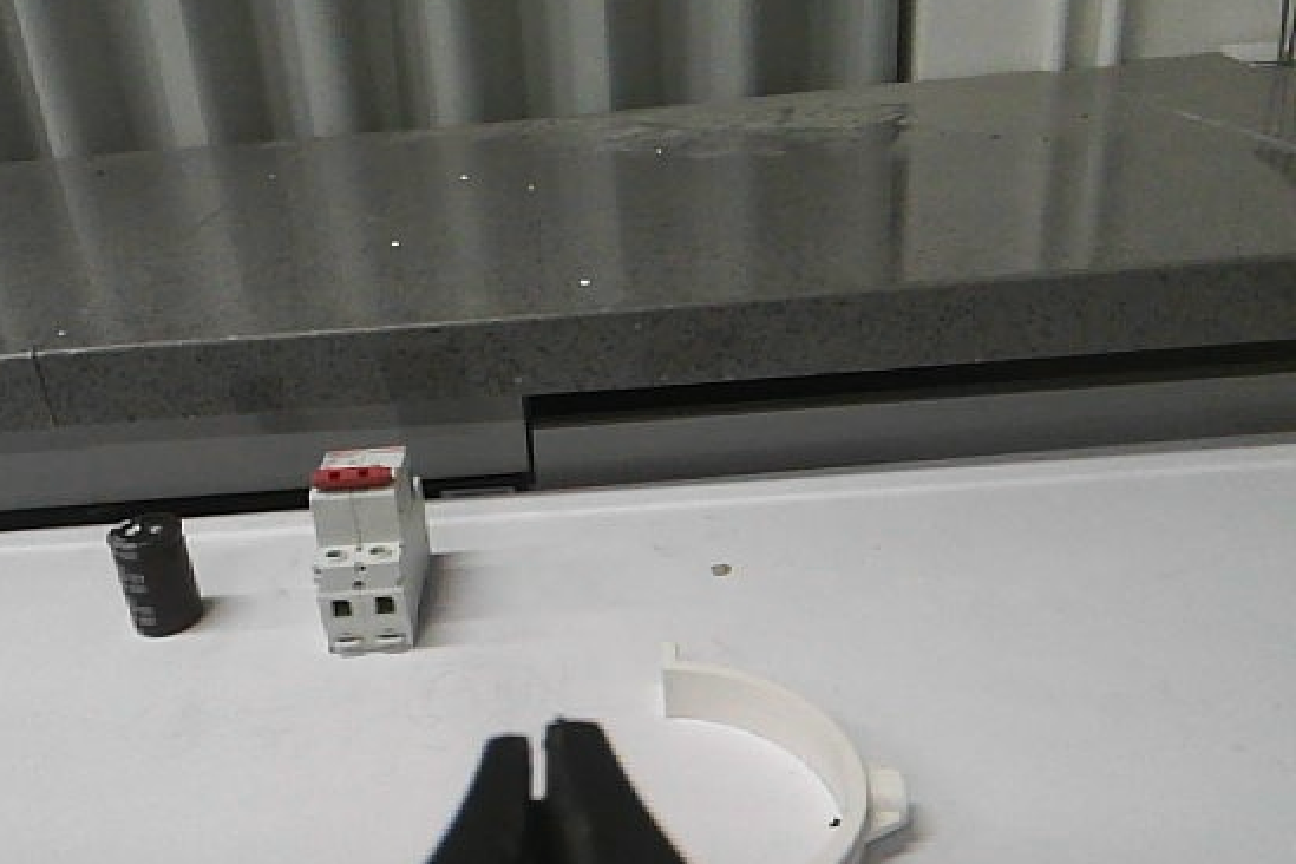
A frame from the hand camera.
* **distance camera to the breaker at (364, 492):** 18.2 inches.
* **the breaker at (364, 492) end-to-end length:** 3.3 inches.
